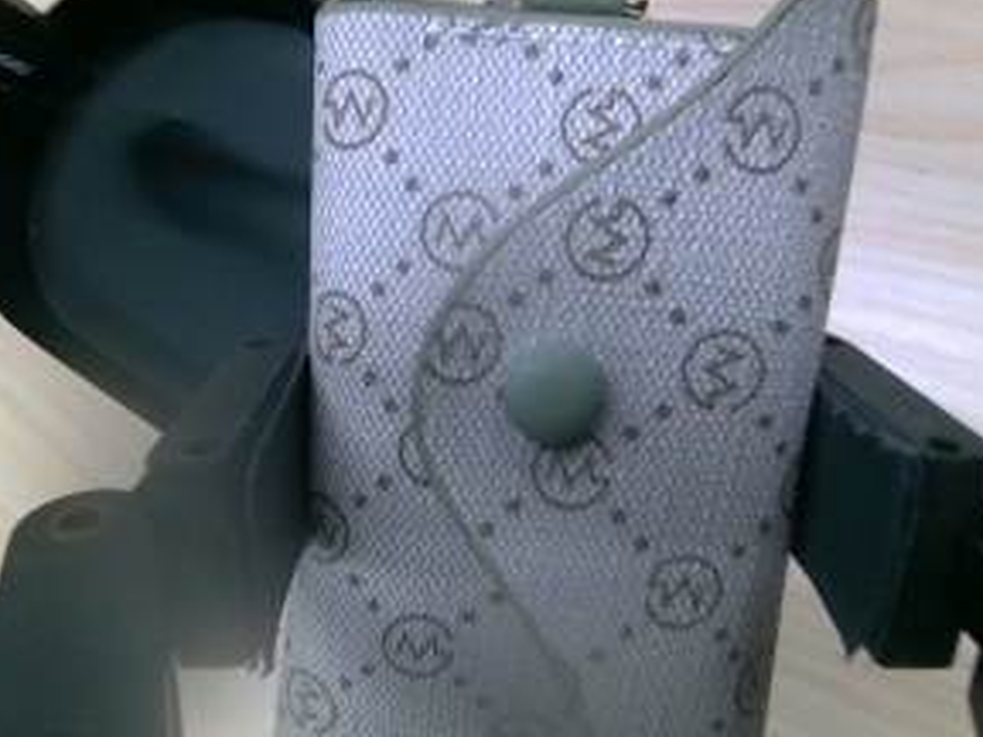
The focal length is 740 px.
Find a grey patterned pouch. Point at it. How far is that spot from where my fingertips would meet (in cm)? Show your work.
Where the fingertips would meet: at (525, 370), depth ≈ 11.2 cm
Grey patterned pouch: at (581, 380), depth ≈ 7.4 cm
Ahead = object depth - fingertip depth = 7.4 - 11.2 = -3.8 cm
Right of the fingertips ≈ 0.3 cm
Down from the fingertips ≈ -0.1 cm
Distance = √(ahead² + right² + down²) = √((-3.8)² + 0.3² + (-0.1)²) = 3.8 cm
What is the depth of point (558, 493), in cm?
7.8
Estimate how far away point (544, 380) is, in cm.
7.4
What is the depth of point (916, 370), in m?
0.186
